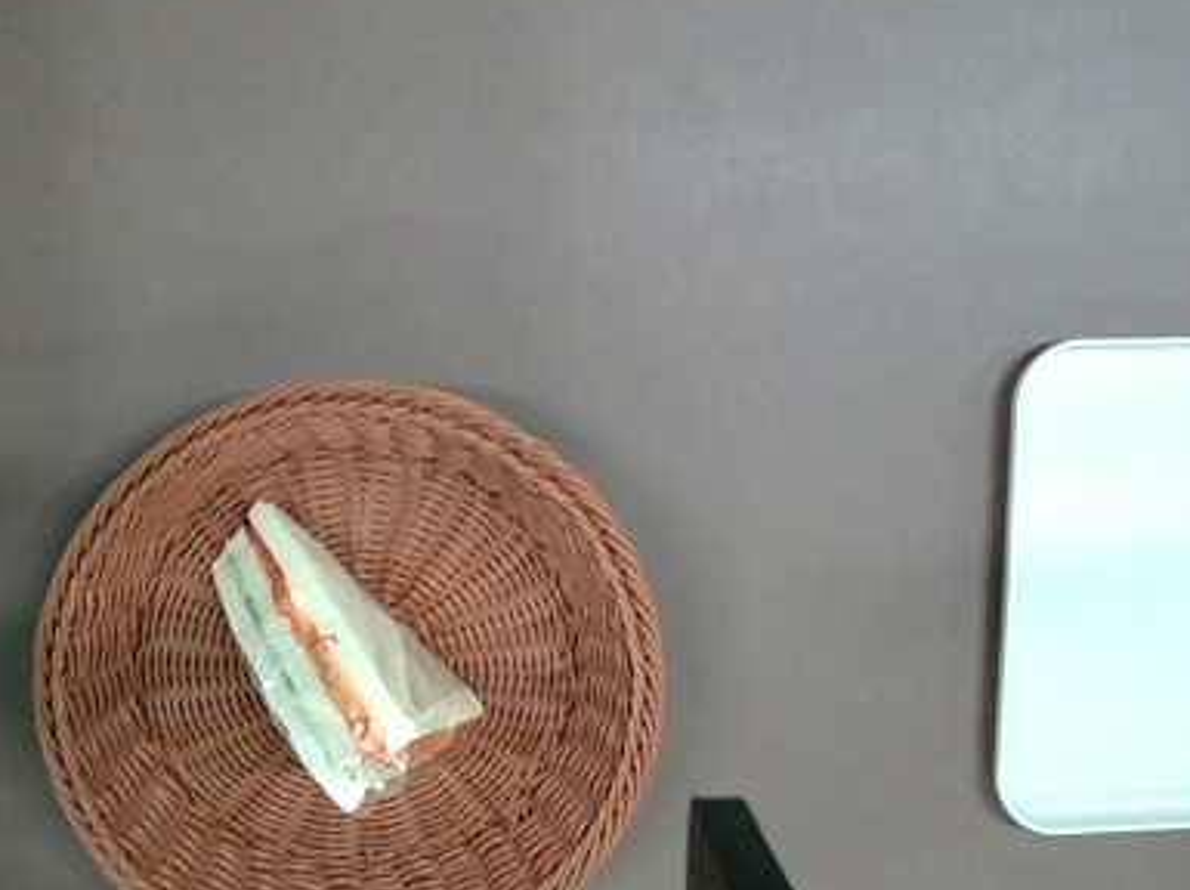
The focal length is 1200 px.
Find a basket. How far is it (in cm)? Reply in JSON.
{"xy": [119, 749], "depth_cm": 58.3}
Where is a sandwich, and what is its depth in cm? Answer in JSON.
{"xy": [338, 656], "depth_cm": 51.4}
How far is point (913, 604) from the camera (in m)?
0.629
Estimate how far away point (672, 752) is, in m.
0.631
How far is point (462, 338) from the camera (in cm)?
59.8
